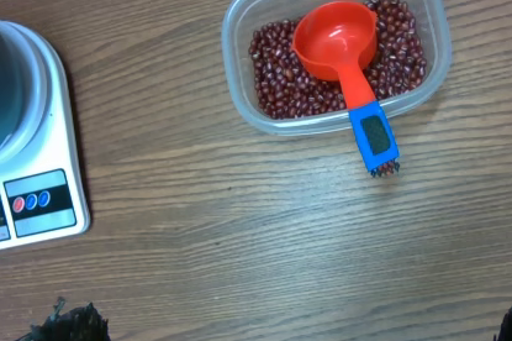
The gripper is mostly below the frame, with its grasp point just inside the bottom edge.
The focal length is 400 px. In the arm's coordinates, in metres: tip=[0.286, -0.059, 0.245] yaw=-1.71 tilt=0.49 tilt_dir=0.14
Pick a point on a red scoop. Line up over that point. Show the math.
Red scoop: at (337, 38)
Where the gripper would land: (349, 237)
Gap right in the image ~ -0.009 m
Gap up in the image ~ 0.165 m
Image right, in the arm's axes = (cos(yaw), sin(yaw)) = (cos(-1.71), sin(-1.71)) = (-0.139, -0.990)
Image up, in the arm's axes = (-sin(yaw), cos(yaw)) = (0.990, -0.139)
Move = gap right * image right + gap up * image up = -0.009 * (-0.139, -0.990) + 0.165 * (0.990, -0.139) = (0.165, -0.014) m
Goal = tip + move = (0.286, -0.059) + (0.165, -0.014) = (0.451, -0.073) m
Distance to move = sqrt(0.165**2 + (-0.014)**2) = 0.166 m
Lined up before moving (within 0.02 m)? 0.166 >= 0.02, so no
